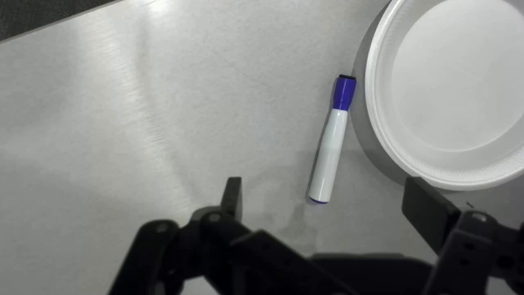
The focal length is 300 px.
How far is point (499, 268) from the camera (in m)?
0.113
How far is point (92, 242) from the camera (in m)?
0.319
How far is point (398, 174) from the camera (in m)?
0.325
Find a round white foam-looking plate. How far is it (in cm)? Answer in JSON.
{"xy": [444, 69], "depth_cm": 30.1}
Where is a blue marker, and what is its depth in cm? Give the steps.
Pixel: (324, 173)
Edges: (318, 202), (347, 75)
Span in pixels = sqrt((347 - 318)^2 + (202 - 75)^2) = 130 px
Real span: about 12.7 cm
Distance from the camera = focal length * real span / span in pixels = 300 * 12.7 / 130 = 29.3 cm
